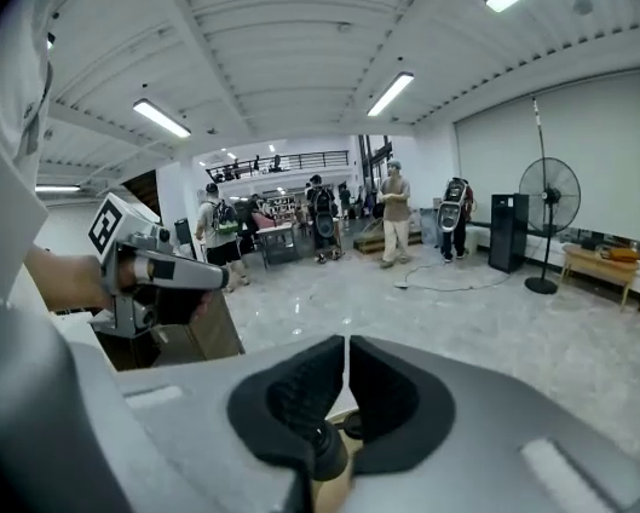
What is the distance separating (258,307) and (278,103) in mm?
3287

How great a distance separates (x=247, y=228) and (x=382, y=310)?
152.18 inches

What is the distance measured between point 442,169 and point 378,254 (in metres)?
2.66

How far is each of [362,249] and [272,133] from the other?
3301 millimetres

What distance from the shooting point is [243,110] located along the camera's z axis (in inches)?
100.41

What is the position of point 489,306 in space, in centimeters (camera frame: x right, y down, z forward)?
(168.4, 54.8, 135.0)

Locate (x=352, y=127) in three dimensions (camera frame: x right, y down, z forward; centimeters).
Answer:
(71.3, -308.9, 369.5)

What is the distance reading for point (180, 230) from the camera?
3771 mm

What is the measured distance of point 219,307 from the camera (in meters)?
1.17

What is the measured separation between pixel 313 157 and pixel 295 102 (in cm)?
238.5

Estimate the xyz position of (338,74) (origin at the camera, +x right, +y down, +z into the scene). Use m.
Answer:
(0.173, -2.615, 1.896)

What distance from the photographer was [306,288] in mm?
2665

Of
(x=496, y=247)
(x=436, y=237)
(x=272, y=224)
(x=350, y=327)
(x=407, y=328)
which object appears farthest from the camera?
(x=272, y=224)

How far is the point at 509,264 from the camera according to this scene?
172.6 centimetres

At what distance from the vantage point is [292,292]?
8.558 ft

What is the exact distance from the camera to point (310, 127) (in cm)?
358.7

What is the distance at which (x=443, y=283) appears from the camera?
79.32 inches

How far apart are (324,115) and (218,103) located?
213.2cm

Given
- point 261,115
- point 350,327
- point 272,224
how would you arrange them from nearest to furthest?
point 350,327, point 261,115, point 272,224

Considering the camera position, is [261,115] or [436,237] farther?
[436,237]

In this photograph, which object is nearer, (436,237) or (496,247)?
(496,247)

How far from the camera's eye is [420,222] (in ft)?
12.81

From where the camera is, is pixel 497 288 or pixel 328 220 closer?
pixel 497 288
